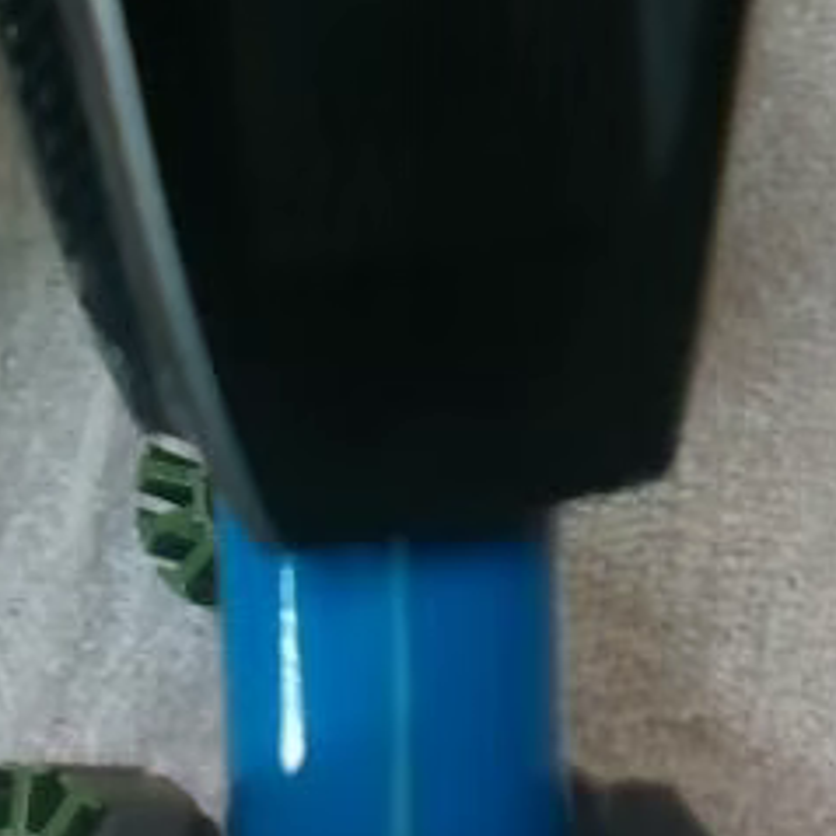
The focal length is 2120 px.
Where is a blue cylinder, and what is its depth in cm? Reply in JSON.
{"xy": [393, 771], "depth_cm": 8.6}
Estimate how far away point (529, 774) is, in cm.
8.8
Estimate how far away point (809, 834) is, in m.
0.318
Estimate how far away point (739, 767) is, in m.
0.323
